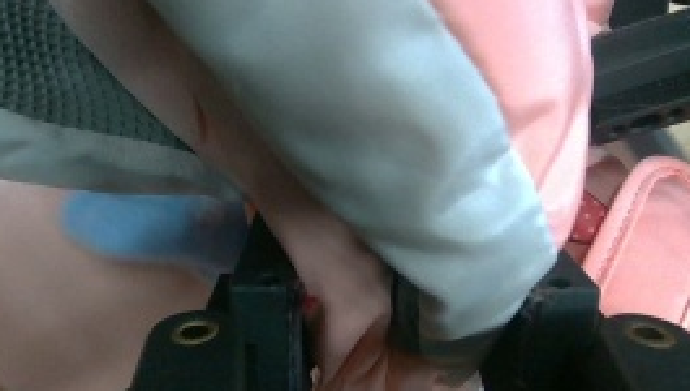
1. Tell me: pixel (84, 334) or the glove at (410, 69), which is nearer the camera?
The glove at (410, 69), I think.
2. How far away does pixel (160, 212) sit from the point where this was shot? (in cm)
19.0 cm.
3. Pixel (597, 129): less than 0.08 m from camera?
no
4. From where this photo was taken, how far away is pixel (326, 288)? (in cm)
About 8.1 cm.
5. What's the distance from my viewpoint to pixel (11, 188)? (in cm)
Around 17.7 cm.
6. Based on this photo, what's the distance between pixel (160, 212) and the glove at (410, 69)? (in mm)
That's roughly 151 mm.
